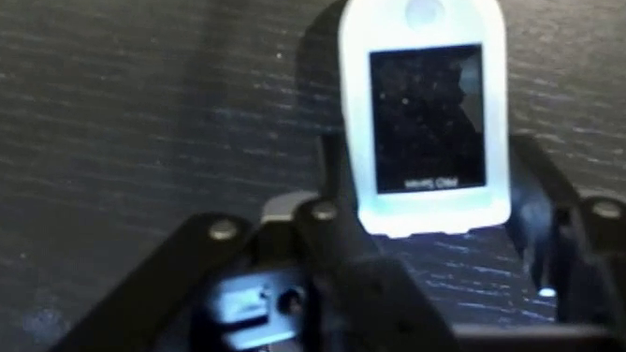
1. From the camera, how far is the pulse oximeter seen at [425, 99] (inches)? Answer in JSON.
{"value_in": 5.7}
2. From the camera, how far is the point at [121, 277] (inches)? Answer in JSON.
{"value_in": 7.5}
3. From the camera, how far is the point at [14, 295] (inches)? Answer in JSON.
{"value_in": 7.6}
4. From the camera, how far is the point at [469, 63] (inches)? Answer in JSON.
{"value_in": 5.6}
5. From the camera, how far is the point at [82, 206] (inches)? Answer in JSON.
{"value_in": 7.3}
